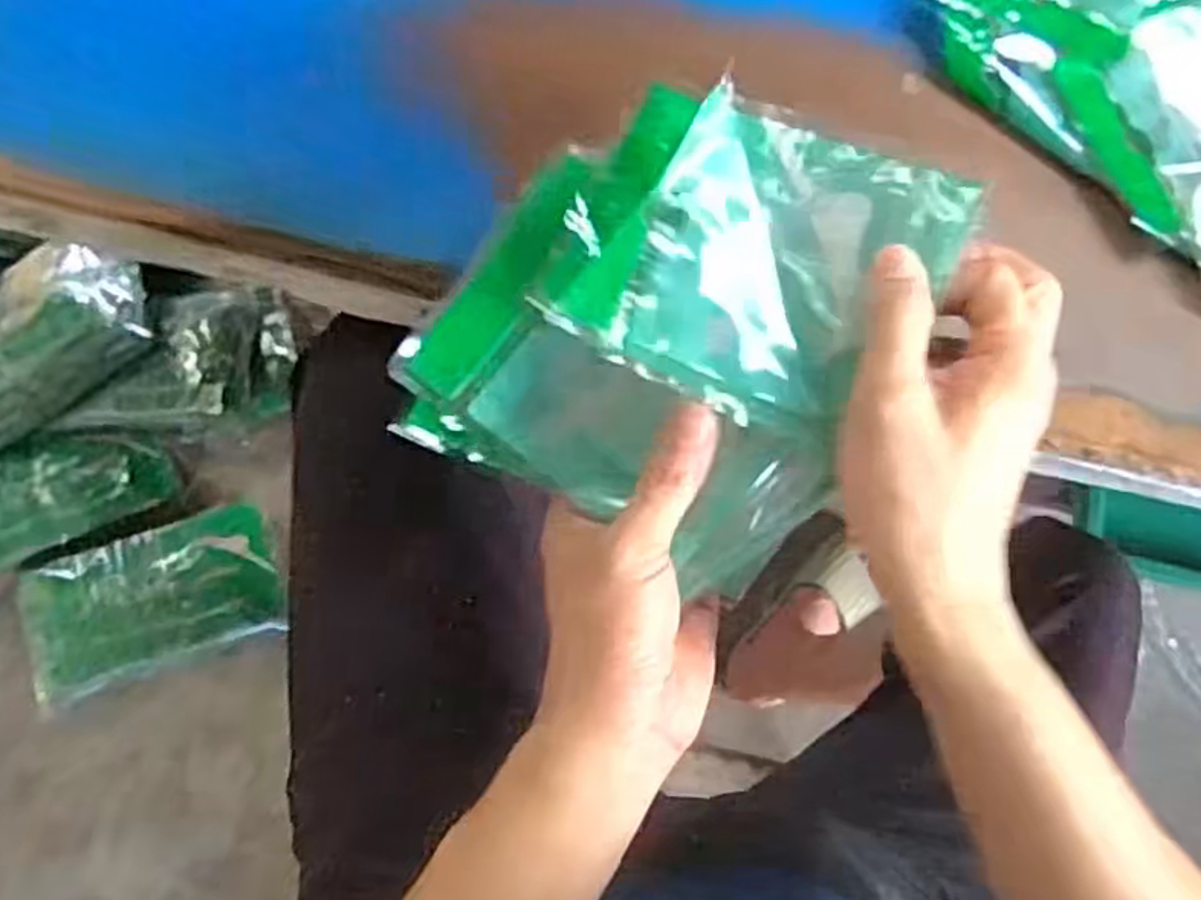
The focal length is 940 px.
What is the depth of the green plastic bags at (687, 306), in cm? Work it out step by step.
Opposite edges: (936, 169), (682, 601)
Physical size ≈ 18.9 cm
Apparent size = √((936 − 682)² + (601 − 169)²) = 501 px
Distance from the camera = focal length × physical size / apparent size = 940 × 18.9 / 501 = 35.5 cm
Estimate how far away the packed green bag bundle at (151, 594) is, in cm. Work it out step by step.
Opposite edges: (25, 644), (276, 561)
Physical size ≈ 29.5 cm
Apparent size = √((276 − 25)² + (644 − 561)²) = 264 px
Distance from the camera = focal length × physical size / apparent size = 940 × 29.5 / 264 = 105.0 cm
